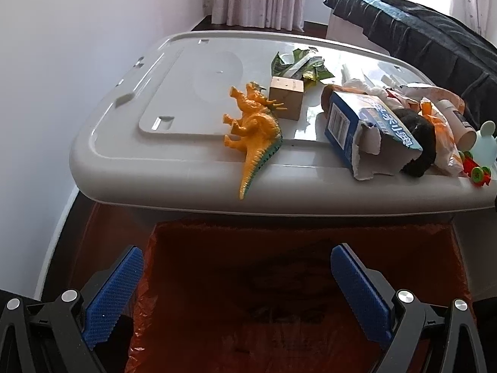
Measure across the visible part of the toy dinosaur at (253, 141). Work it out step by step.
Physical span ≈ 4.9 cm
Endpoints: (223, 139), (281, 143)
Span in pixels = √((281 - 223)² + (143 - 139)²) = 58 px
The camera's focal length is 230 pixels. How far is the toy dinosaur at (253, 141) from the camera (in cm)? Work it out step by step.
Depth = focal length × physical span / span in pixels = 230 × 4.9 / 58 = 19.4 cm
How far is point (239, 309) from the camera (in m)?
0.382
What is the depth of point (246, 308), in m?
0.385
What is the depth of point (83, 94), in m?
0.481
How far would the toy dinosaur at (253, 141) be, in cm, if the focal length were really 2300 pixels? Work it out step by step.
Depth = focal length × physical span / span in pixels = 2300 × 4.9 / 58 = 194.3 cm
